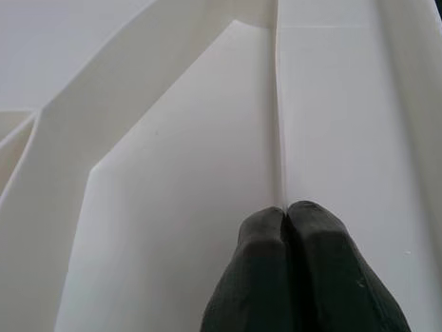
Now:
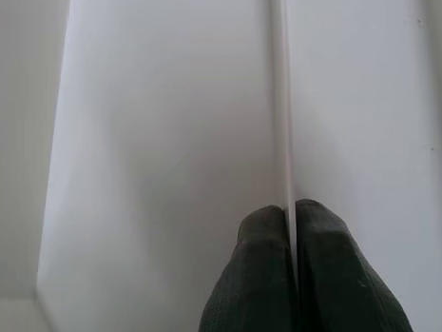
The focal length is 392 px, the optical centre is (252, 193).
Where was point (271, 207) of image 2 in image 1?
on the gripper
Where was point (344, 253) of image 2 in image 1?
on the gripper
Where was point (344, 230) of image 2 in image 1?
on the gripper
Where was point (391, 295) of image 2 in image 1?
on the gripper
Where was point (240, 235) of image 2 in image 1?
on the gripper
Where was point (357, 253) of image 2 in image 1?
on the gripper
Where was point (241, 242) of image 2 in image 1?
on the gripper
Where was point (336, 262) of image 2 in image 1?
on the gripper
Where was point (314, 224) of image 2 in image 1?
on the gripper
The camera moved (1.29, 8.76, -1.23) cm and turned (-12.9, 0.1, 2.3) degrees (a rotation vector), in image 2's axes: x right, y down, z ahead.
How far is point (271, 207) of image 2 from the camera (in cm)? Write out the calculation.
Match in image 1: it moves with the camera, so can't triangulate
Depth: about 9.1 cm
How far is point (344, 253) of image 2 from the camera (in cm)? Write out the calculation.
Match in image 1: it moves with the camera, so can't triangulate
Depth: about 6.8 cm
